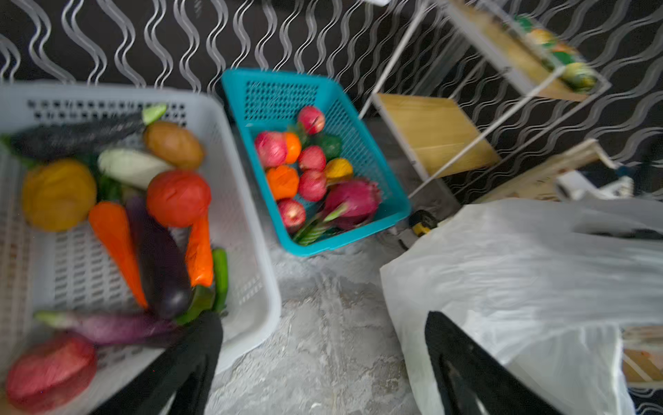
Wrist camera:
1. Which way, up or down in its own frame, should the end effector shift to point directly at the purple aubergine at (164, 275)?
Down.
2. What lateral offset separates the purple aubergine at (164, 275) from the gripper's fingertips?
Left 0.178 metres.
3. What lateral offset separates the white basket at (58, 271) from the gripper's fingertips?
Left 0.317 metres.
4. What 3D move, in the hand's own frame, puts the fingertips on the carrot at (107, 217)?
Left 0.276 metres, down 0.069 metres, forward 0.194 metres.
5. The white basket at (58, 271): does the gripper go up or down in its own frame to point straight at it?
Down.
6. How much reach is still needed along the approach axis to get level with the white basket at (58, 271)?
0.151 metres.
